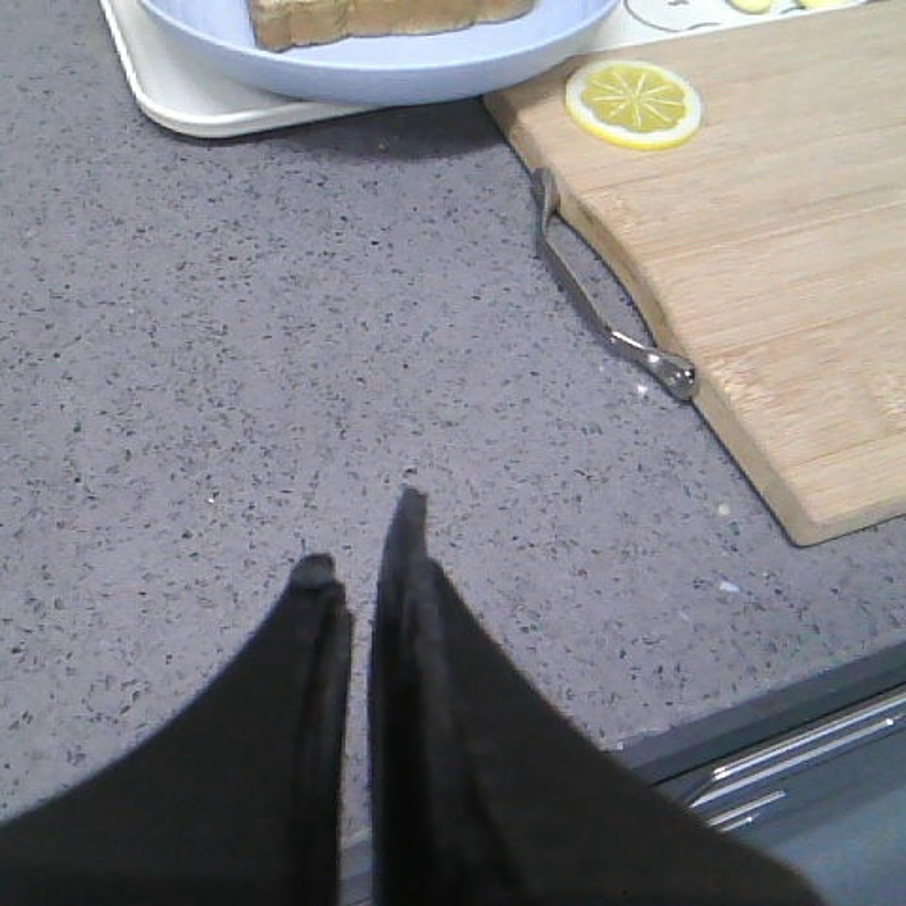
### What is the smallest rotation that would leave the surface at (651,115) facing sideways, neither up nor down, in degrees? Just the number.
89

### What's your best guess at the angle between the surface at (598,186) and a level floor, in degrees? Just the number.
0

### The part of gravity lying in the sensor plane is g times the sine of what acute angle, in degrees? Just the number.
35

